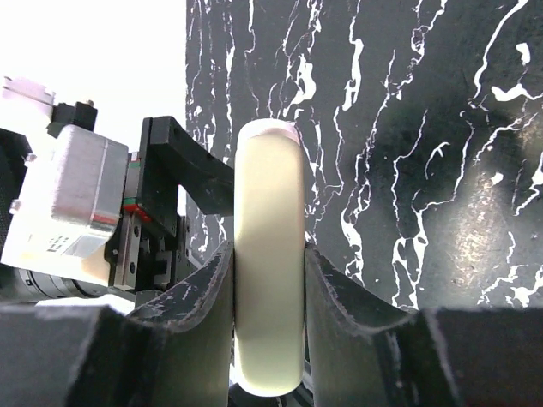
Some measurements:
1. Does the surface at (401, 36) or the surface at (290, 164) sit farther from the camera?
The surface at (401, 36).
2. Looking at this photo, what's the depth of the surface at (257, 188), in cm?
13.0 cm.
3. Tell me how far into the scene the surface at (292, 285) sits, measured from the camera. (in cm)
13.1 cm.
4. Say whether the surface at (149, 86) is located less than 30 cm from the camera that shot this. Reply YES or NO.
NO.
5. How far away from the viewer does the surface at (60, 47) sit, in cm?
41.4 cm.
